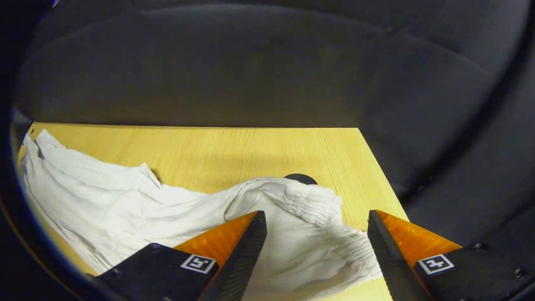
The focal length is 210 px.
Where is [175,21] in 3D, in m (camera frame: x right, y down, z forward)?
(-0.141, -0.186, 0.207)

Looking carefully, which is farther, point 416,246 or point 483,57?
point 483,57

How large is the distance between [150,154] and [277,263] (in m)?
0.305

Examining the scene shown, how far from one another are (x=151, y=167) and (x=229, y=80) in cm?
22.2

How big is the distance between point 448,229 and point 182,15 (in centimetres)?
69.9

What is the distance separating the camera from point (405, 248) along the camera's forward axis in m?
0.078

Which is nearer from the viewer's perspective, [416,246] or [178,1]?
[416,246]

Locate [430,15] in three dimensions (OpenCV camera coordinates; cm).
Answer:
(21.7, -21.4, 15.4)

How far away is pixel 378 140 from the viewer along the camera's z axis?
1.330ft

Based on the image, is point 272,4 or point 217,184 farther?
point 217,184

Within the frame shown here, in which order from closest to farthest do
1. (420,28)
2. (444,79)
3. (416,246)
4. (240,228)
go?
1. (416,246)
2. (240,228)
3. (420,28)
4. (444,79)

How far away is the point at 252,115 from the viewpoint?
0.351 metres

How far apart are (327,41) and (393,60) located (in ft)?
0.365

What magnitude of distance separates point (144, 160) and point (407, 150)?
55.2 centimetres

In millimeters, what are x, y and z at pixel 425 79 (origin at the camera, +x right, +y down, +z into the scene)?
(268, -135, 255)

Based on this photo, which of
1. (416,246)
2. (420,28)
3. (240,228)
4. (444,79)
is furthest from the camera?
(444,79)

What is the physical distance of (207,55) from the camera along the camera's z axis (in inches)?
9.93

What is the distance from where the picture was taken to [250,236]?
119 mm

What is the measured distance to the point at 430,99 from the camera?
0.963 feet

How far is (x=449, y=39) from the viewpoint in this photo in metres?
0.180

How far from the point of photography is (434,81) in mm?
256

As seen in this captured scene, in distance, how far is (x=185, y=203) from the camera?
26.6 centimetres

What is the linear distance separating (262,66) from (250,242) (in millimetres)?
245
